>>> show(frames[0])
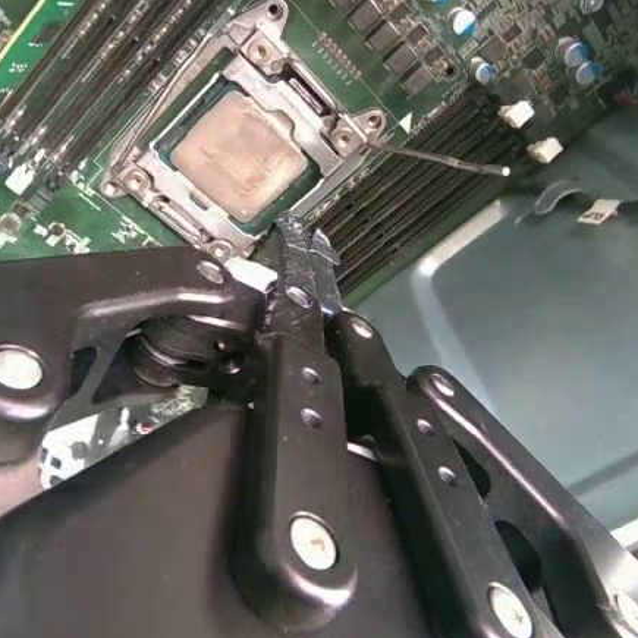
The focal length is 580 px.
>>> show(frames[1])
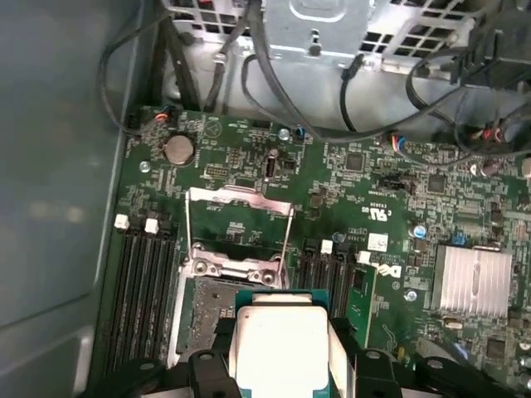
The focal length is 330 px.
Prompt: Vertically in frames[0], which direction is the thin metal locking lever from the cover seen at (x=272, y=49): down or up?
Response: Down.

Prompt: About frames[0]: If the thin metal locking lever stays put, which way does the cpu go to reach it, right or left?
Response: Right.

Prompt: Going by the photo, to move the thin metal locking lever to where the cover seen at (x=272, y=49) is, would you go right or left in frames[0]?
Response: Left.

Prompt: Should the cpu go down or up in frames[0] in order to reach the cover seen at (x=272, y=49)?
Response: Up.

